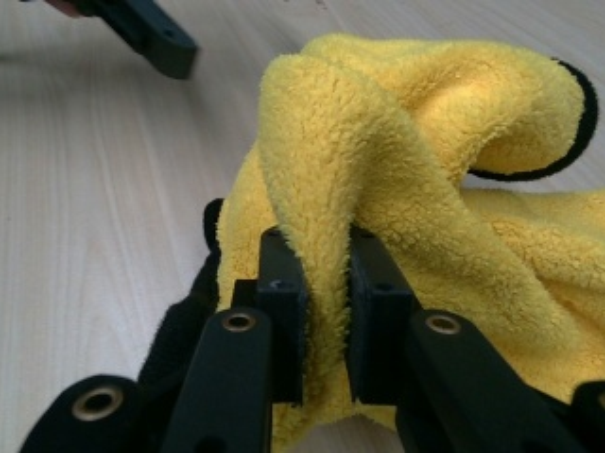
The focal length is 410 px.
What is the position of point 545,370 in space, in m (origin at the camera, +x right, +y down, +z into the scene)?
(0.068, 0.041, 0.120)

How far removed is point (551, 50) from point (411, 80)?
9.23 inches

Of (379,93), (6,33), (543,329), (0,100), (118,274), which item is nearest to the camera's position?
(379,93)

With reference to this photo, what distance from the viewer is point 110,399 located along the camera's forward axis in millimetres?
55

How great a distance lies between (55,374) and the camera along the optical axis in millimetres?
157

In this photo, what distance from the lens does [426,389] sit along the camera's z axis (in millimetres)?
62

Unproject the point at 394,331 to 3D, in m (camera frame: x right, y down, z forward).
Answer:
(0.016, 0.019, 0.074)

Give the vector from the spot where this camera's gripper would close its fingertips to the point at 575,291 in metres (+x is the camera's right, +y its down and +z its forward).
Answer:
(0.074, 0.009, 0.005)

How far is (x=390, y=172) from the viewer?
9.1 cm

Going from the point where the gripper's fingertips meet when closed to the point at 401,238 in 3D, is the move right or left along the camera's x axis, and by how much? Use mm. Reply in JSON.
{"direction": "right", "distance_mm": 22}

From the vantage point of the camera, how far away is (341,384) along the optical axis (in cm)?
9.1

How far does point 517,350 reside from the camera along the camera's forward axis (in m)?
0.113

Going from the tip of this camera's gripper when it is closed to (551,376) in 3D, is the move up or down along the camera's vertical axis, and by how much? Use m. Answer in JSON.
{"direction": "down", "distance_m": 0.034}

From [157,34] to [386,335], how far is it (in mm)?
134

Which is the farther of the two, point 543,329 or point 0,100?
point 0,100

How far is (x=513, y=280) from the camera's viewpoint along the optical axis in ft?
0.332

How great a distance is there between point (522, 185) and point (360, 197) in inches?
5.86

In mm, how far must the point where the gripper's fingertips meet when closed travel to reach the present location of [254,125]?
147

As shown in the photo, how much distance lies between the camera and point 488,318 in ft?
0.349

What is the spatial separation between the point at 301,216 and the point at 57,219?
0.566 feet

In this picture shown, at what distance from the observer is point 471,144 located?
9.7cm

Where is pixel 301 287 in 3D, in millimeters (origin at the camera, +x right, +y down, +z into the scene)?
(0, 11, 74)

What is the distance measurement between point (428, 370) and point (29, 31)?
388 mm

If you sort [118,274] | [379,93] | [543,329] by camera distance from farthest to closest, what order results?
[118,274]
[543,329]
[379,93]

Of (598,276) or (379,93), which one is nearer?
(379,93)

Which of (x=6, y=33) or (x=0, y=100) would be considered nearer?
(x=0, y=100)

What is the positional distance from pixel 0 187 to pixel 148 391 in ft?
0.718
